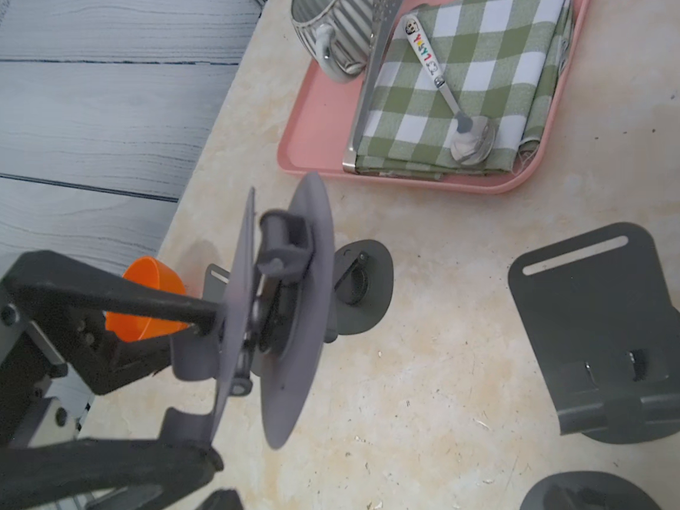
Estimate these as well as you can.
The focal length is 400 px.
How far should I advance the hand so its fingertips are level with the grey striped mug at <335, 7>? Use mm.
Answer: about 359 mm
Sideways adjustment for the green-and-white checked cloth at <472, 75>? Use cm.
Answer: right: 6.4 cm
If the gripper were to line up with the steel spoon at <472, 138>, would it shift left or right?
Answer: right
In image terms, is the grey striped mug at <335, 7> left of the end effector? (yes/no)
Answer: yes
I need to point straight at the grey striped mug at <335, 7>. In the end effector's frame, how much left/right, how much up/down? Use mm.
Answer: left: 56 mm; up: 127 mm
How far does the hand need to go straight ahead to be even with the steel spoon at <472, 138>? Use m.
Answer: about 0.251 m
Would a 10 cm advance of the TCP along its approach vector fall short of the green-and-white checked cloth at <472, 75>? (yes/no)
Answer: yes
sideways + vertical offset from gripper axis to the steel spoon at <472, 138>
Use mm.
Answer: right: 58 mm; up: 38 mm
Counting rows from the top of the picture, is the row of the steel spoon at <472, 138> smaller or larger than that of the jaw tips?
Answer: smaller
